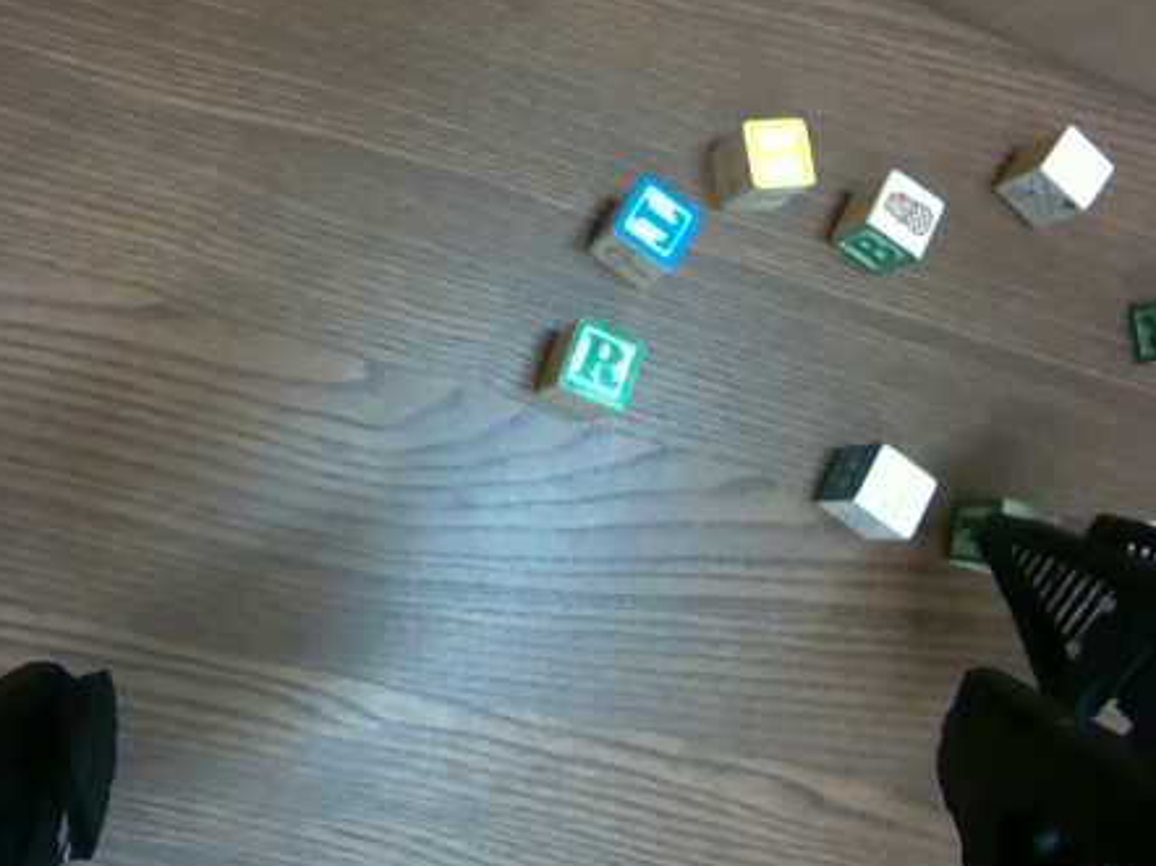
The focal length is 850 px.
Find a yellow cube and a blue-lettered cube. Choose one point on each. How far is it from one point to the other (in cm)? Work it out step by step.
Yellow cube: pixel (765, 155), depth ≈ 36.0 cm
Blue-lettered cube: pixel (655, 226), depth ≈ 34.5 cm
Offset across the image ≈ 6.0 cm
Depth offset = 36.0 - 34.5 = 1.5 cm
Distance = √(offset across the image² + depth offset²) = √(6.0² + 1.5²) = 6.2 cm
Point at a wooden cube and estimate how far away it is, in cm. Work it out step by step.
Pixel: (893, 215)
Opposite edges: (851, 197), (924, 248)
Size in pixels = √((924 - 851)² + (248 - 197)²) = 89 px
Physical size ≈ 4.0 cm
Depth = focal length · physical size / size in pixels = 850 · 4.0 / 89 = 38.2 cm
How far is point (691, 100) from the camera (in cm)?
39.2
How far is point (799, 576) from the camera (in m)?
0.375
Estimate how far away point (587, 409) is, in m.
0.346
